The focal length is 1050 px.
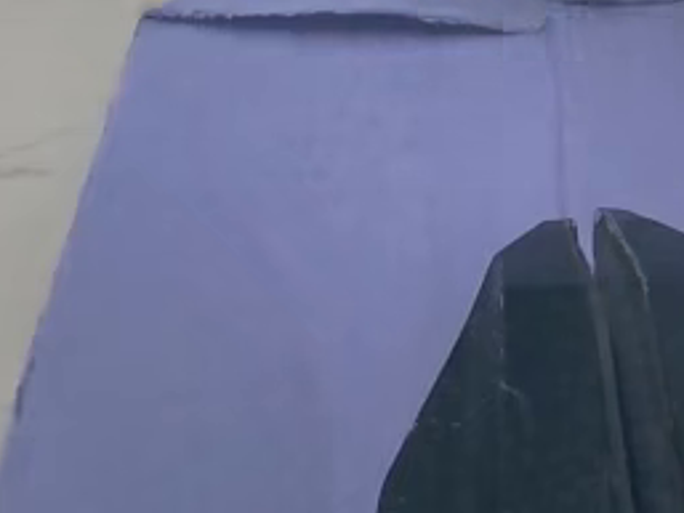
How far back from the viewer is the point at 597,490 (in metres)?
0.061

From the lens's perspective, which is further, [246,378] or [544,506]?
[246,378]

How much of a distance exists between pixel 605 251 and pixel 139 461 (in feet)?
0.151

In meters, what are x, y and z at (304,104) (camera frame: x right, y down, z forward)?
(-0.004, -0.018, 0.121)

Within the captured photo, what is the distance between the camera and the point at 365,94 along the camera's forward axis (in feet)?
0.398

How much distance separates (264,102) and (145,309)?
0.029 metres

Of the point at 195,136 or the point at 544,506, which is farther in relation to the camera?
the point at 195,136

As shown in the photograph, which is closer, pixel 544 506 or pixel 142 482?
pixel 544 506

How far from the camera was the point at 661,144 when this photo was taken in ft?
0.364

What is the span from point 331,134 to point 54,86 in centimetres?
3.5

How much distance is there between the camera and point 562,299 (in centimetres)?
7.4

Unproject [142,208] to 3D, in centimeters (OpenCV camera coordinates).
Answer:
(-2.1, -0.5, 11.6)

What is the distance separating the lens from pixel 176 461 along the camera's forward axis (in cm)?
9.8

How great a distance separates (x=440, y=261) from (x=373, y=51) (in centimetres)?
3.2

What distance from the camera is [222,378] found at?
0.338 feet

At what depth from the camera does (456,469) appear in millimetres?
66

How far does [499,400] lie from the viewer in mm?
68

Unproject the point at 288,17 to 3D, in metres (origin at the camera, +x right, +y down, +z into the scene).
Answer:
(-0.006, -0.030, 0.129)

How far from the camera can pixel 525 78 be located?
118 millimetres
